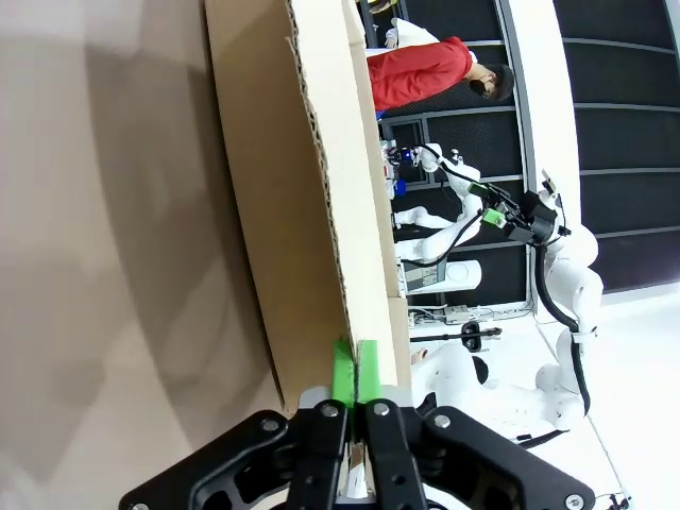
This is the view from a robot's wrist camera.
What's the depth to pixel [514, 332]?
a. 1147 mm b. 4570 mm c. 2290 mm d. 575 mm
b
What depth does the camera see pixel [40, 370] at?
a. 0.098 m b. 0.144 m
a
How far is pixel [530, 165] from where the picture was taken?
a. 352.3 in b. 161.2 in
b
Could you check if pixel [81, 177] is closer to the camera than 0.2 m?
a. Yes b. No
a
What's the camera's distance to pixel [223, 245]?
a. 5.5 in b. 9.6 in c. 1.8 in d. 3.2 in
b
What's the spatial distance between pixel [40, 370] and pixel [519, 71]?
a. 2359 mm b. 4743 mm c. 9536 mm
b
